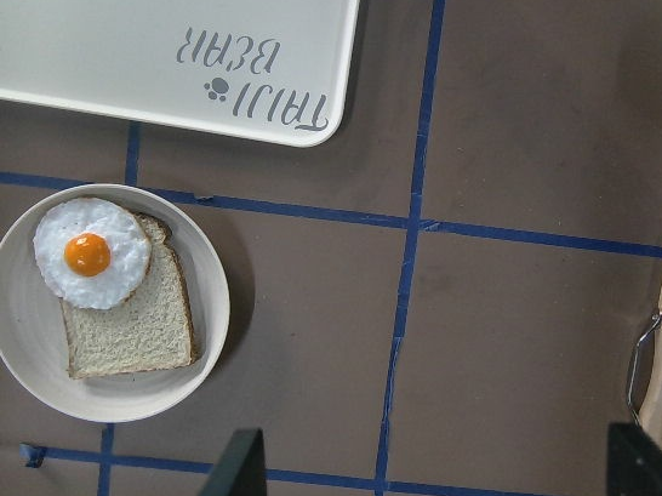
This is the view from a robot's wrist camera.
Prompt: How distant is the plate at (x=33, y=345) from the gripper fingertips (centimeters)?
Response: 44.5 centimetres

Prompt: How much should the hand move up or down, in its own frame, to line up with the egg (centimeters)?
Response: up by 1.7 centimetres

Prompt: How far is it, along the gripper's heading, from the fingertips to the egg (centimeters)?
Response: 28.9 centimetres

Prompt: Relative to the gripper, is the egg on the left? Yes or no?
Response: yes

